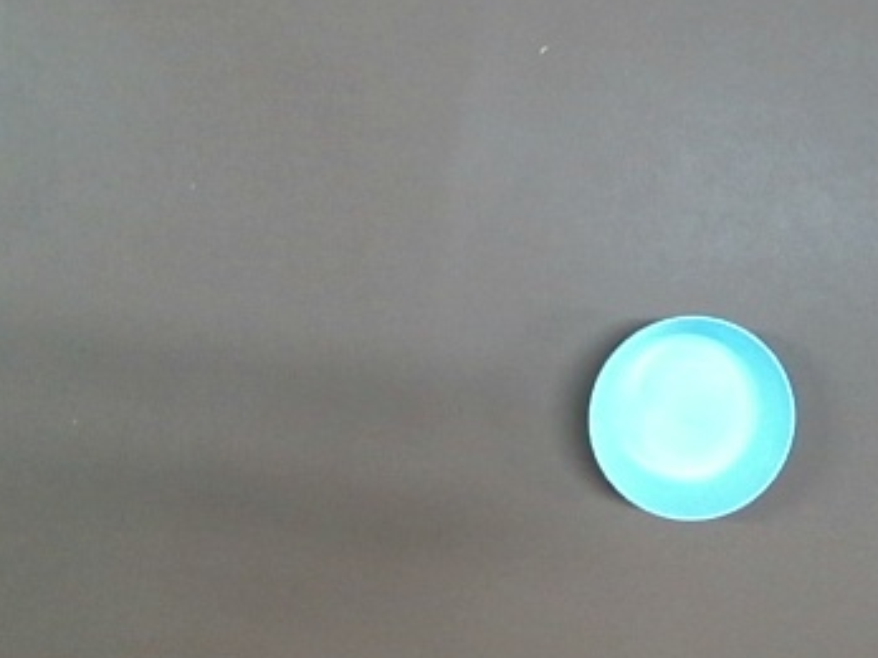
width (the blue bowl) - 4.8 inches
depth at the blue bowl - 23.9 inches
